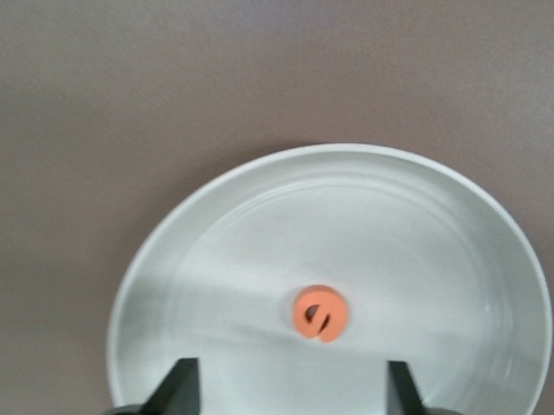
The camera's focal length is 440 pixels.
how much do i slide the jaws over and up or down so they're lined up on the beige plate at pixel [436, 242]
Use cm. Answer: Jog 6.3 centimeters right and 4.5 centimeters up.
